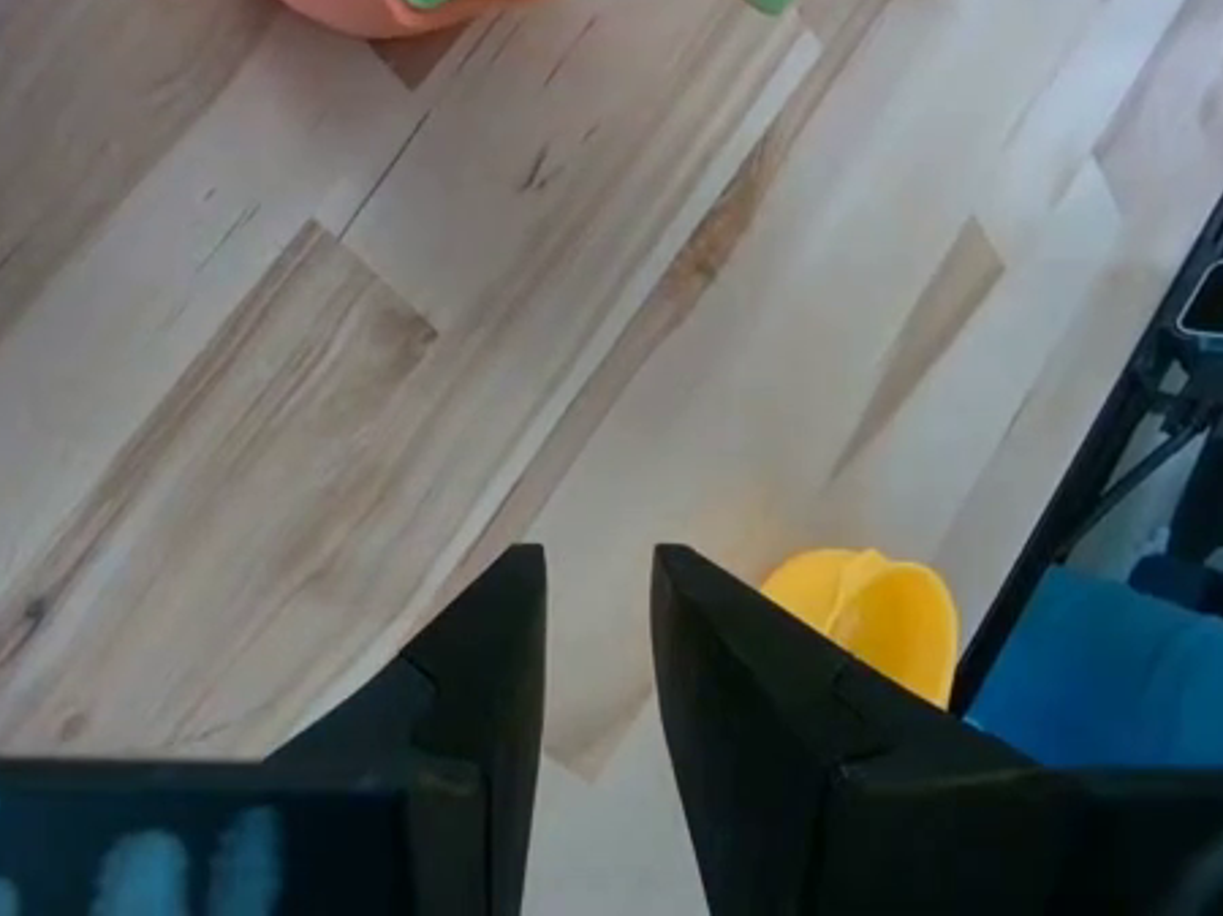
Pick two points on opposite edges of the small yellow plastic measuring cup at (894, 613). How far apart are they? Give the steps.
Actual size ≈ 6.1 cm
Edge pixels: (802, 551), (955, 654)
Apparent size = √((955 − 802)² + (654 − 551)²) = 184 px
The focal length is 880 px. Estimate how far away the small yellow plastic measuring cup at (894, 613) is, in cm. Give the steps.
Depth = focal length × actual size / apparent size = 880 × 6.1 / 184 = 29.2 cm
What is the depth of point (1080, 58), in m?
0.346
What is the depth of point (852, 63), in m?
0.286
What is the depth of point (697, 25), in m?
0.254
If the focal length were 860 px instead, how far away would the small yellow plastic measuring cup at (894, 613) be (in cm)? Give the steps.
Depth = focal length × actual size / apparent size = 860 × 6.1 / 184 = 28.5 cm
